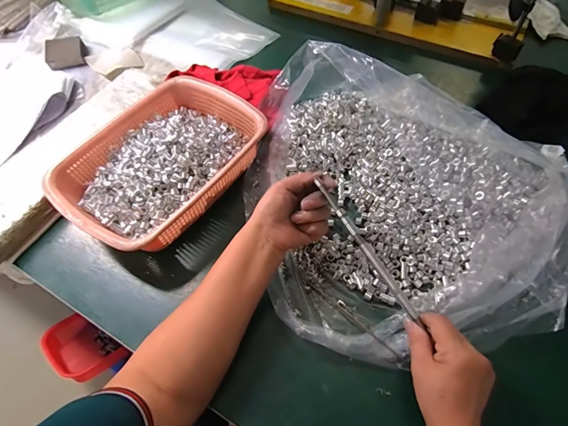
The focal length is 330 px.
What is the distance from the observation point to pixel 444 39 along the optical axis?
27.61 inches

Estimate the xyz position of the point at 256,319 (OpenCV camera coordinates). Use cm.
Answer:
(-3.4, 14.1, 44.1)

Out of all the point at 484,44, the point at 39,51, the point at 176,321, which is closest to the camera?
the point at 176,321

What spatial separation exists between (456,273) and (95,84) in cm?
77.2

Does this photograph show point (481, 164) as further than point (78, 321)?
No

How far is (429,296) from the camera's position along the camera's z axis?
1.377 feet

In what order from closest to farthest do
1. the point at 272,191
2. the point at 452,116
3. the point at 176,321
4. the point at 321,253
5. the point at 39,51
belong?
the point at 176,321
the point at 272,191
the point at 321,253
the point at 452,116
the point at 39,51

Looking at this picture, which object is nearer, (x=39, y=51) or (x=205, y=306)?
(x=205, y=306)

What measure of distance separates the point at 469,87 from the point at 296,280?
55.4 cm

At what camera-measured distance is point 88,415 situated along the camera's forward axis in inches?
11.47

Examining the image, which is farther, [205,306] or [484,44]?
[484,44]

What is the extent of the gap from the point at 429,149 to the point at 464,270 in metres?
0.202

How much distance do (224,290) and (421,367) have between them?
23.2cm

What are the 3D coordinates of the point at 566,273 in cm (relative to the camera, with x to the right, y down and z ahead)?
(35.1, 7.5, 37.9)

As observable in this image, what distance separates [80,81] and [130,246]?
0.473 m

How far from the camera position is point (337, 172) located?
54.8 cm

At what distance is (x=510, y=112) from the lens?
1.837 feet

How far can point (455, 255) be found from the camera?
0.436 meters

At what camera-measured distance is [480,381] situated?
12.37 inches

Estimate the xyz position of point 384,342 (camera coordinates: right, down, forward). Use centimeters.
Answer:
(12.6, 16.2, 40.4)

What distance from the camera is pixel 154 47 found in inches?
30.88

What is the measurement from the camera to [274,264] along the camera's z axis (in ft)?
1.361

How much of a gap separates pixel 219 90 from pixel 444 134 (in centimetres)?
38.0
